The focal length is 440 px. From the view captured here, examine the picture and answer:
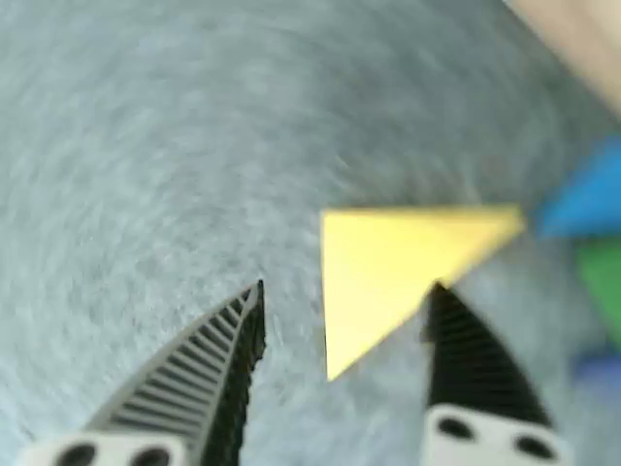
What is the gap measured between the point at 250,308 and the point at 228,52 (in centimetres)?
12.1

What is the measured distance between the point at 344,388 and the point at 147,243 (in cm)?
11.1

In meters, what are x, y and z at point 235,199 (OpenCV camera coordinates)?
(-0.032, -0.016, 0.188)

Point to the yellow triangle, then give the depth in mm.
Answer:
(398, 257), 165 mm

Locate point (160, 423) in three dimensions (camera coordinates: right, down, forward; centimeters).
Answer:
(-2.7, 3.3, 7.8)

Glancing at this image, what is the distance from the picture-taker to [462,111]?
153 mm

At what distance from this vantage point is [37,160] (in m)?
0.229

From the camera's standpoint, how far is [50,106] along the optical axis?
0.731 feet

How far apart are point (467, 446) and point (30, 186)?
24.5cm

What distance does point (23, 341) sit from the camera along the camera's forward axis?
9.70 inches

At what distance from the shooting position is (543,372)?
0.152m

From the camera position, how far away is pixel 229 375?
9.1cm

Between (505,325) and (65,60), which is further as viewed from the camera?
(65,60)

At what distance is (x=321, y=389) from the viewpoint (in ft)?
0.601

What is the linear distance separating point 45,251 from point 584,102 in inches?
9.86

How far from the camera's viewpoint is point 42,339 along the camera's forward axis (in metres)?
0.240

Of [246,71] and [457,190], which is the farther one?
[246,71]

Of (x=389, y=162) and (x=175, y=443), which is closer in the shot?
(x=175, y=443)
